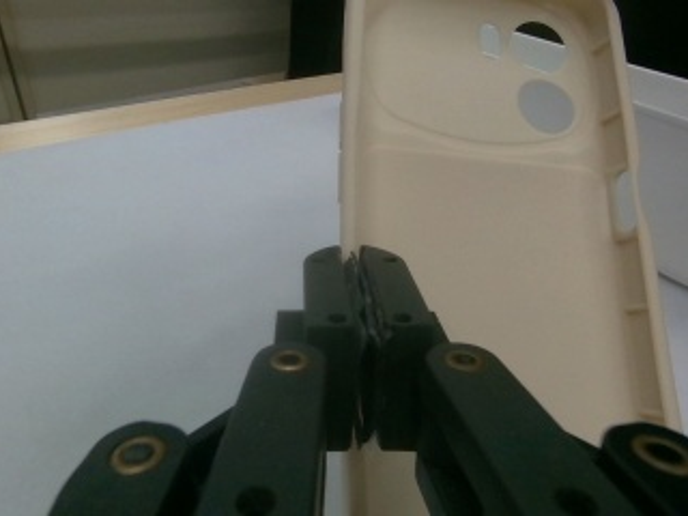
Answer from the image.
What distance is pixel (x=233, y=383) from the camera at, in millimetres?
Somewhere near 202 millimetres.
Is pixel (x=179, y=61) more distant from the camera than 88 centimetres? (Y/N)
Y.
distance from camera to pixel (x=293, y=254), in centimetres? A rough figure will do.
Its depth is about 28 centimetres.
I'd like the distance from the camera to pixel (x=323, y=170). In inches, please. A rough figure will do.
Somewhere near 14 inches.
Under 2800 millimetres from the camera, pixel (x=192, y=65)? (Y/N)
Y.
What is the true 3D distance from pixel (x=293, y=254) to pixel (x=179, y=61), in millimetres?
About 1483 millimetres.
